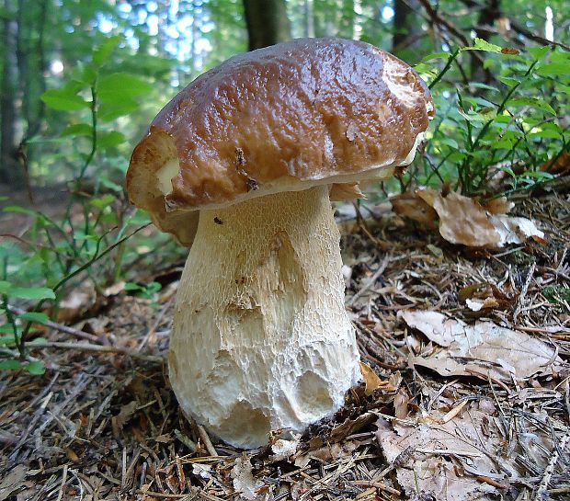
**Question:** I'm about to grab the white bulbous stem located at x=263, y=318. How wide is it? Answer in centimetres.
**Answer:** 7.4

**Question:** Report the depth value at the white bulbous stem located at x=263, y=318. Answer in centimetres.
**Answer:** 22.4

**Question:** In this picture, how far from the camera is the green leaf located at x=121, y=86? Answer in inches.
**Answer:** 10.5

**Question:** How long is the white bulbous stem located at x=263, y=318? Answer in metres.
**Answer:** 0.106

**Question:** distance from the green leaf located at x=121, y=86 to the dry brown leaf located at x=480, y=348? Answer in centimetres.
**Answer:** 21.0

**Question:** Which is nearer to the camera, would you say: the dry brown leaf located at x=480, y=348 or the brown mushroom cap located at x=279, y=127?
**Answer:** brown mushroom cap

